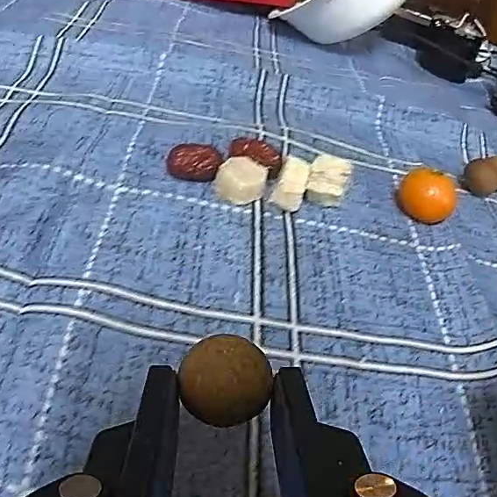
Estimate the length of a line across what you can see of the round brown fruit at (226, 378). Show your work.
Real size ≈ 2.0 cm
Endpoints: (226, 334), (226, 428)
Size in the image = 428 - 334 = 94 px
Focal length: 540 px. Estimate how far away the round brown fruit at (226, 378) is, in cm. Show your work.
Distance from the camera = focal length * real size / size in the image = 540 * 2.0 / 94 = 11.5 cm
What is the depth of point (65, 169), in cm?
25.9
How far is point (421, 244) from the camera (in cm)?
27.3
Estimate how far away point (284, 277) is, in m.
0.235
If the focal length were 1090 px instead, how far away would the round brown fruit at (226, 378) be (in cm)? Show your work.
Distance from the camera = focal length * real size / size in the image = 1090 * 2.0 / 94 = 23.2 cm
